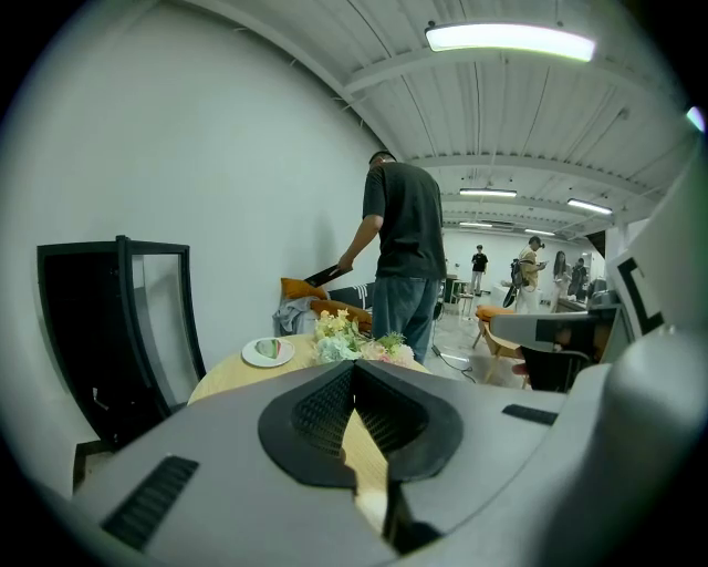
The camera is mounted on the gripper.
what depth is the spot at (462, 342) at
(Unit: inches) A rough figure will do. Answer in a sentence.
Relative to the camera, the spot at (462, 342) sits at a depth of 77 in.
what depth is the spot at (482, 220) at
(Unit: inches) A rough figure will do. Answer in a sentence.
Seen from the camera, the spot at (482, 220) lies at a depth of 173 in.
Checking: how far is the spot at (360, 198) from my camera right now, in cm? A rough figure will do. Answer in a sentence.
From where the picture was taken, the spot at (360, 198) is about 188 cm away.
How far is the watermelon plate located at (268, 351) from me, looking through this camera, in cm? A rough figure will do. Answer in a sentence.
The depth of the watermelon plate located at (268, 351) is 42 cm.
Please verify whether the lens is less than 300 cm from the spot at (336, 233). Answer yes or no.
yes
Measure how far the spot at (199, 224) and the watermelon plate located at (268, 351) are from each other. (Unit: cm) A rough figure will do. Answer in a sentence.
The distance of the spot at (199, 224) from the watermelon plate located at (268, 351) is about 81 cm.
